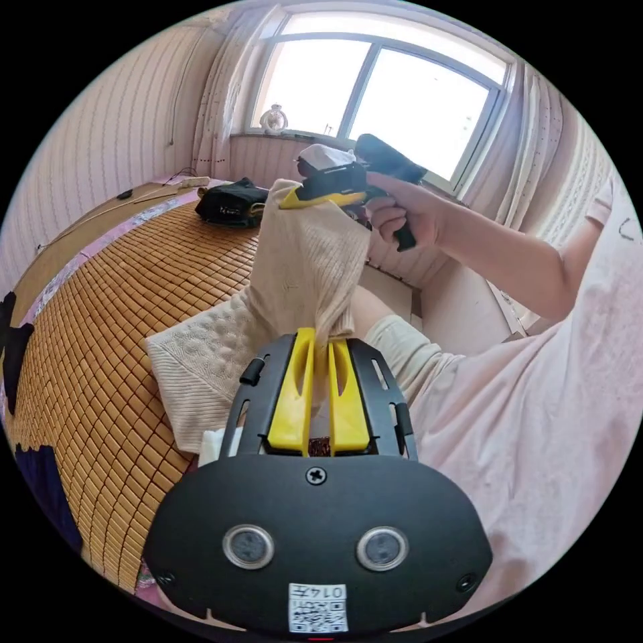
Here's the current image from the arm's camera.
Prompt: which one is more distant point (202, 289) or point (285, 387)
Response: point (202, 289)

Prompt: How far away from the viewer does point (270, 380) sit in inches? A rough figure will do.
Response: 3 inches

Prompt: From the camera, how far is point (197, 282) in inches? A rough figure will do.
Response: 19 inches

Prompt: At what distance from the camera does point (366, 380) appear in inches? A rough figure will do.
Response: 3 inches

